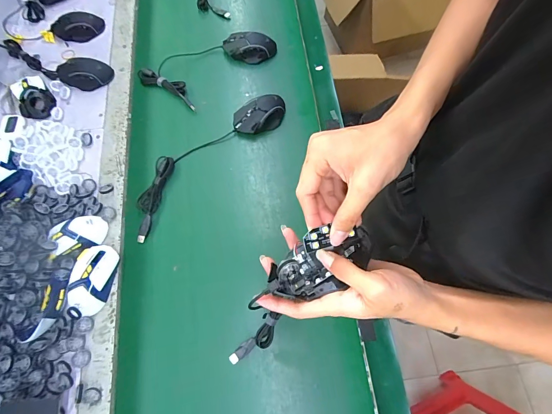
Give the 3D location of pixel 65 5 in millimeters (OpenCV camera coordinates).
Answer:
(-512, -489, 767)

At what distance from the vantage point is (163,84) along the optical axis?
0.687 meters

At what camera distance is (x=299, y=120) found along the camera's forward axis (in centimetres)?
66.5

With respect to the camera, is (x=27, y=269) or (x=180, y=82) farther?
(x=180, y=82)

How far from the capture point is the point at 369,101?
46.19 inches

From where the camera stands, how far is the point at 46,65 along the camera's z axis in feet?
2.324

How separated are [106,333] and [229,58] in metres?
0.607

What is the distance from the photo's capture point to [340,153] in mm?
270

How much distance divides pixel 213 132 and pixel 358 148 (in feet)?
1.449

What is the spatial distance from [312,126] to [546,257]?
1.578ft

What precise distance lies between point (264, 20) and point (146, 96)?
33.8 centimetres

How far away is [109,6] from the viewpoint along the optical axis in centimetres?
77.8

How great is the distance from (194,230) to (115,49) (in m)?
0.492

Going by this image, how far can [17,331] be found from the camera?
19.10 inches

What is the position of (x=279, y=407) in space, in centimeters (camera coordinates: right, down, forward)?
(0.5, 30.3, 47.8)

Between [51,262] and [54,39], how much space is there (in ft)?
1.800

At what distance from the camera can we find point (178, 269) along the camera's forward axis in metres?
0.561

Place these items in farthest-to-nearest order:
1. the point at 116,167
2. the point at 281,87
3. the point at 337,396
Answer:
the point at 281,87, the point at 116,167, the point at 337,396

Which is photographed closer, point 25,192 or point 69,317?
point 69,317

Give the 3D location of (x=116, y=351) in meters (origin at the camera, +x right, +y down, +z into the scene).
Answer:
(-0.259, 0.236, 0.514)

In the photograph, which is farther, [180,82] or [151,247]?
[180,82]

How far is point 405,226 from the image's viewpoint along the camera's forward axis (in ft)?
1.213

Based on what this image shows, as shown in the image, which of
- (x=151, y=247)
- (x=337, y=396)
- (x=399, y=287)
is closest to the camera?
(x=399, y=287)
